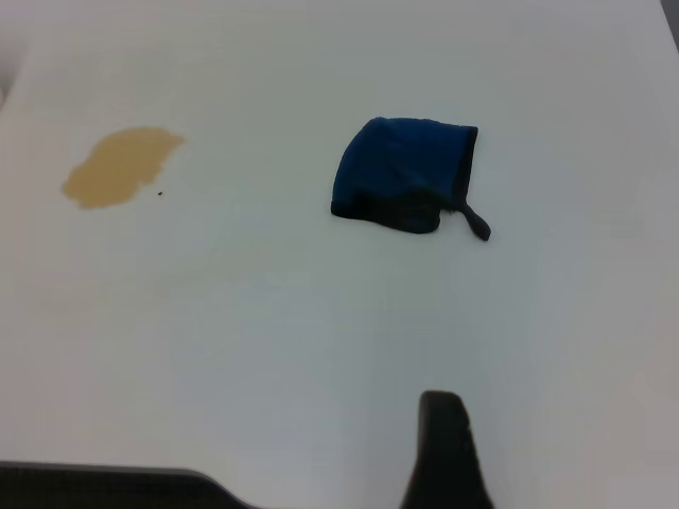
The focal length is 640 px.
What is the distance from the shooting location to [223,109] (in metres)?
0.656

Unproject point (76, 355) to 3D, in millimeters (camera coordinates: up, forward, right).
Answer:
(-75, 510, -201)

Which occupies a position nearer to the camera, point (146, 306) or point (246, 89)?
point (146, 306)

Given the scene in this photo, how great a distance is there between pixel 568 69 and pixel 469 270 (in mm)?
281

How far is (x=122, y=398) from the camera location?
0.492 metres

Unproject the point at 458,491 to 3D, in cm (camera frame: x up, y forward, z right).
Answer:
(-3.2, 9.1, 1.7)

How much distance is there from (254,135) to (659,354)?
407mm

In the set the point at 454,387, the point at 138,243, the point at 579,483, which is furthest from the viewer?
the point at 138,243

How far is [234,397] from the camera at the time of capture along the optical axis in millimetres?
491

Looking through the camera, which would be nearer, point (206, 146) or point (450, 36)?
point (206, 146)

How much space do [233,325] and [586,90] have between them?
433mm

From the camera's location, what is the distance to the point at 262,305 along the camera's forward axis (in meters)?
0.534

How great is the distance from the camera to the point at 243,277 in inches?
21.59

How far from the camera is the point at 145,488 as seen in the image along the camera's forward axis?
45.4 centimetres

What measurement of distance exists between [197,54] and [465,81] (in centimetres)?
28.6

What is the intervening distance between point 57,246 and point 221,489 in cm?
26.1

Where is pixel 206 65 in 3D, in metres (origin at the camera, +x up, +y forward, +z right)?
(0.208, 0.691, -0.135)

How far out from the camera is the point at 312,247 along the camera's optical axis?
56.5 centimetres

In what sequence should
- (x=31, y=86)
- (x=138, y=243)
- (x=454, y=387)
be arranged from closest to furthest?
(x=454, y=387), (x=138, y=243), (x=31, y=86)

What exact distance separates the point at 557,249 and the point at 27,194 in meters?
0.479

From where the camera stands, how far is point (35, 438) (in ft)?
1.559

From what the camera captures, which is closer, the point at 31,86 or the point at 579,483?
the point at 579,483

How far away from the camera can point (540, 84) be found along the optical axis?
0.673 m
